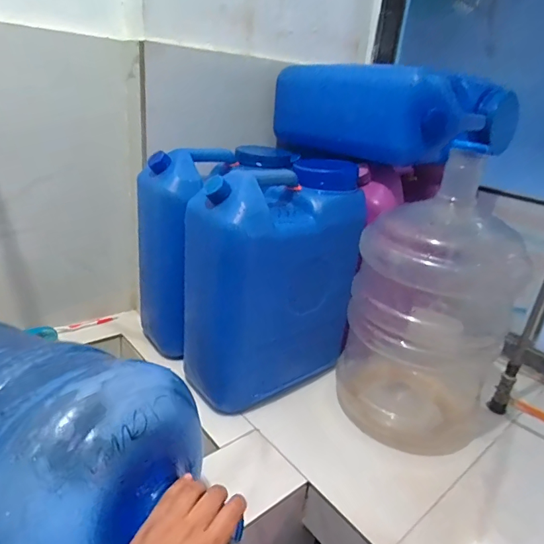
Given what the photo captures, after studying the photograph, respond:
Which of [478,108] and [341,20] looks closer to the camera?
[478,108]

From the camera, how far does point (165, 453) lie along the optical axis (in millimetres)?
421

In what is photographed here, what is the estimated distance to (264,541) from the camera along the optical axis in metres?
0.626

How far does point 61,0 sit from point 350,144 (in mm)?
667

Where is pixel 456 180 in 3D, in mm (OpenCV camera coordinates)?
(282, -140, 639)

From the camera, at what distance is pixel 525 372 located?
3.220ft

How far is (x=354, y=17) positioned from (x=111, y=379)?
1050 millimetres

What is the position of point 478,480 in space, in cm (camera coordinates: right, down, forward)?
(32.6, 32.9, 66.3)

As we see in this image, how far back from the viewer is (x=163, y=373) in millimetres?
461

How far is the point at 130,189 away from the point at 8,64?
30.5 cm

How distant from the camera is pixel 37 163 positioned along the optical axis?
0.814 m

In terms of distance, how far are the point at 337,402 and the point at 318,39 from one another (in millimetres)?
909

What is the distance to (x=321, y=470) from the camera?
663 mm

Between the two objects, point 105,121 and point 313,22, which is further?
point 313,22

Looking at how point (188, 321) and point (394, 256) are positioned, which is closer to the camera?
point (394, 256)

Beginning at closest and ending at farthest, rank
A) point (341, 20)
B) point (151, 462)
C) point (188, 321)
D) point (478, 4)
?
point (151, 462)
point (188, 321)
point (341, 20)
point (478, 4)

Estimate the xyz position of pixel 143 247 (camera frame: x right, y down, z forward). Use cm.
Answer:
(-25.5, -4.9, 83.3)

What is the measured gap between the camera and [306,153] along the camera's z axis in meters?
0.948

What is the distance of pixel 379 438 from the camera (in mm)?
736

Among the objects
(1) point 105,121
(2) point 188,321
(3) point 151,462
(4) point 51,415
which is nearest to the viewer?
(4) point 51,415

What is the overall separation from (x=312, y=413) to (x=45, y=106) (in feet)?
2.477

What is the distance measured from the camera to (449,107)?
2.292 ft

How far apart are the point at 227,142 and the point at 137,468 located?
29.59 inches
